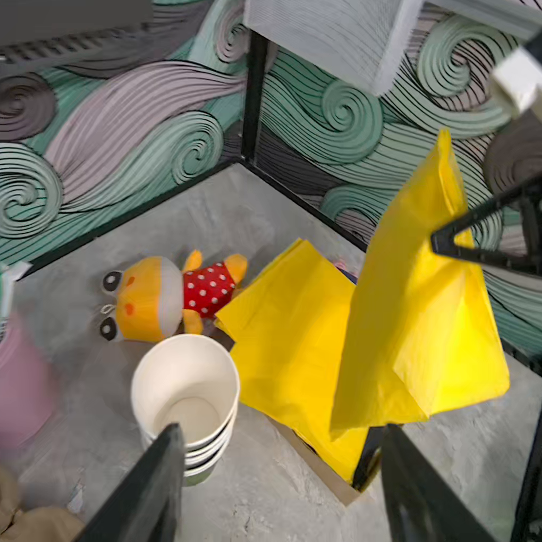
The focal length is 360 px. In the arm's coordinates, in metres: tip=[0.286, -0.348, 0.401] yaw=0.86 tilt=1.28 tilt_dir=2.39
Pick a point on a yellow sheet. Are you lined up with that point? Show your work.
Yellow sheet: pixel (415, 302)
Going straight down, the gripper lands: below the picture
Gap right in the picture ≈ 0.109 m
Gap up in the picture ≈ 0.115 m
Picture right, in the arm's axes = (cos(yaw), sin(yaw)) = (cos(0.86), sin(0.86)) = (0.652, 0.758)
Picture up, in the arm's axes = (-sin(yaw), cos(yaw)) = (-0.758, 0.652)
Move = gap right × picture right + gap up × picture up = 0.109 × (0.652, 0.758) + 0.115 × (-0.758, 0.652) = (-0.016, 0.158) m
Target = tip + move = (0.286, -0.348) + (-0.016, 0.158) = (0.270, -0.190) m
Distance to move = √((-0.016)² + 0.158²) = 0.159 m
Lined up (within 0.02 m)? 0.159 ≥ 0.02, so no
